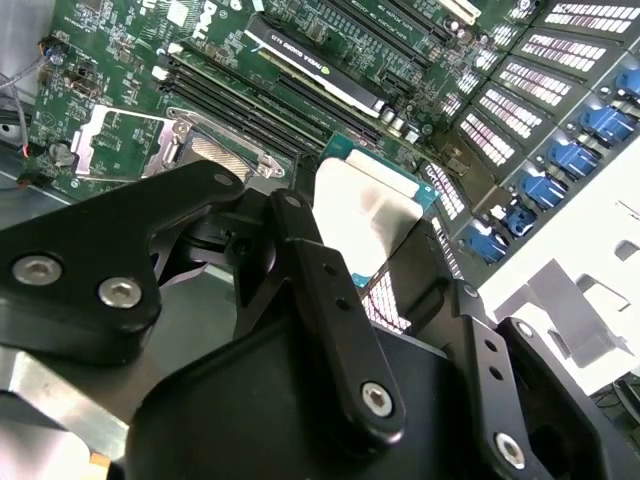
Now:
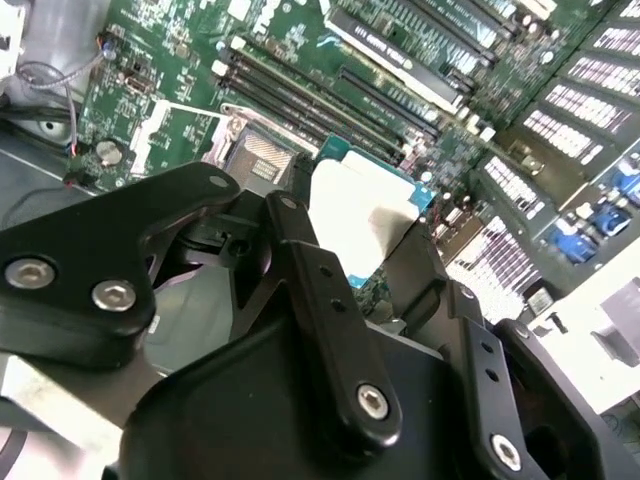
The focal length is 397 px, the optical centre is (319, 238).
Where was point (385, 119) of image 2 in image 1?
[326, 122]
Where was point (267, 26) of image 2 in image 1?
[206, 32]
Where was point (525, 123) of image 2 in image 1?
[461, 125]
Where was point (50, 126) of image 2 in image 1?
[6, 128]
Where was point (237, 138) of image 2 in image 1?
[184, 140]
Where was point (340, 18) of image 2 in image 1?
[257, 27]
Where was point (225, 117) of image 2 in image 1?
[169, 120]
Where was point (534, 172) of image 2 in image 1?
[460, 174]
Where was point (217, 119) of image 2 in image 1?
[162, 122]
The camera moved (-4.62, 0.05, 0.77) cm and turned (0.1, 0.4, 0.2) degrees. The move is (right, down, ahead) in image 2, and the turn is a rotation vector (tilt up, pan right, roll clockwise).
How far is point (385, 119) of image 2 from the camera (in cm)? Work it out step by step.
Same point in image 1: (326, 122)
Lens distortion: small
Without the rotation = (326, 122) rotated by (-0.1, -0.4, -0.2) degrees = (323, 123)
Parallax in x = 323 - 385 = -62 px
Pixels from centre = 323 - 319 = 4 px
Depth = (focal length × move right - pixels from centre × move ahead) / parallax = (397 × (-4.62) - 4 × 0.77) / (-62) = (-1834.14 - 3.08) / (-62) = -1837.22 / (-62) = 29.6 cm
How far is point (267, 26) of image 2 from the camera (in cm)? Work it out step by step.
Same point in image 1: (206, 32)
Lens distortion: small
Without the rotation = (206, 32) rotated by (-0.1, -0.4, -0.2) degrees = (202, 33)
Parallax in x = 202 - 267 = -65 px
Pixels from centre = 202 - 319 = -117 px
Depth = (focal length × move right - pixels from centre × move ahead) / parallax = (397 × (-4.62) - (-117) × 0.77) / (-65) = (-1834.14 - (-90.09)) / (-65) = -1744.05 / (-65) = 26.8 cm
